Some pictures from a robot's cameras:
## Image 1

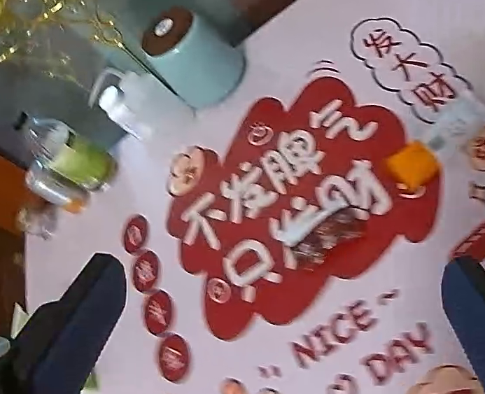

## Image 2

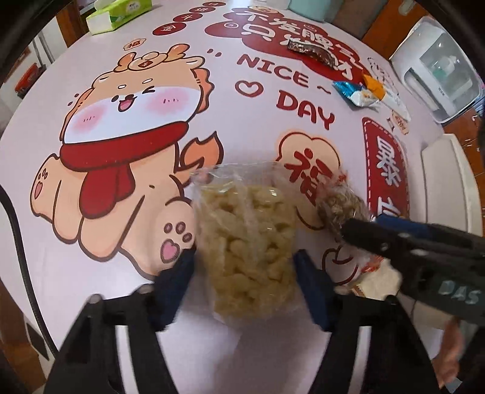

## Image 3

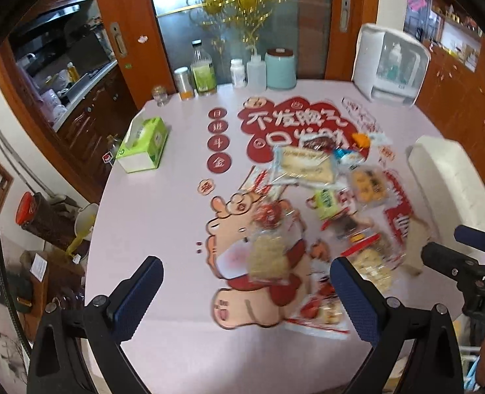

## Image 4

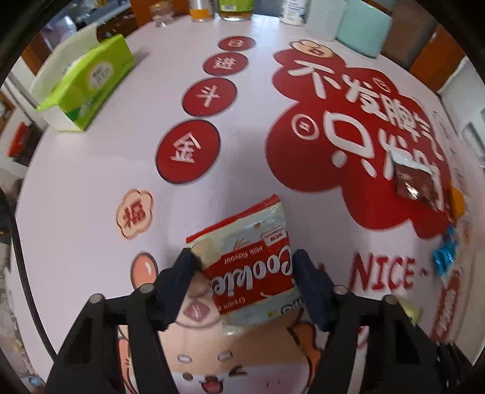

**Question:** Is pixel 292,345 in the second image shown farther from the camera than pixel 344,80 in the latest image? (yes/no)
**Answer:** No.

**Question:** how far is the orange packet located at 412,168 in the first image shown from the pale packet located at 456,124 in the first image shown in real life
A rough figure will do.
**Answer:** Approx. 7 cm.

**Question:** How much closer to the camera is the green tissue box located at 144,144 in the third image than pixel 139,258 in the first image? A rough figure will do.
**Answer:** 20 cm.

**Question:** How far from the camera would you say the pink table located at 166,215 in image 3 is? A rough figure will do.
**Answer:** Approx. 38 cm.

